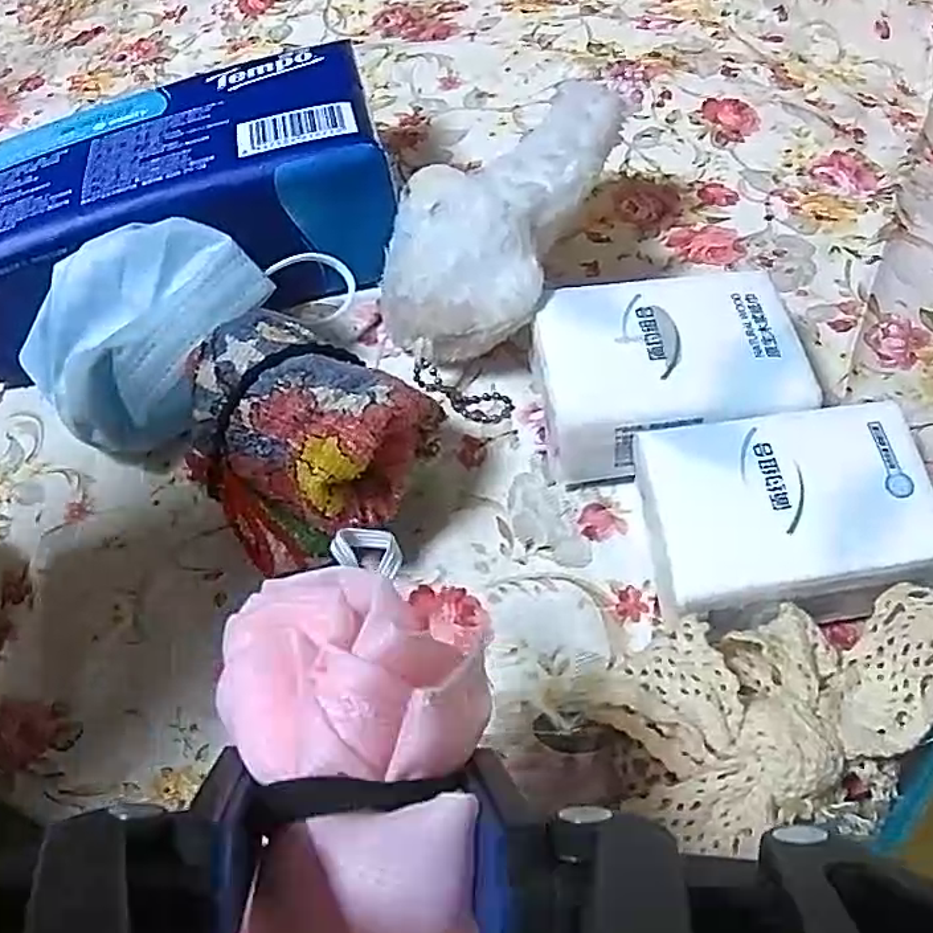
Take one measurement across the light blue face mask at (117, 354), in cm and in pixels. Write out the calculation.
True size: about 7.2 cm
Edges: (71, 431), (197, 223)
Size in the image = sqrt((197 - 71)^2 + (431 - 223)^2) = 243 px
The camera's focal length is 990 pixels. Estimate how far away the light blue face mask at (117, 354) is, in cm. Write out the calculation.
Depth = focal length * true size / size in the image = 990 * 7.2 / 243 = 29.3 cm
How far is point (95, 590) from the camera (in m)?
0.279
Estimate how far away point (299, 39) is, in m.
0.464
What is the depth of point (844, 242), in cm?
30.5
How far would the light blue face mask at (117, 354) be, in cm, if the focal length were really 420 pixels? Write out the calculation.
Depth = focal length * true size / size in the image = 420 * 7.2 / 243 = 12.4 cm
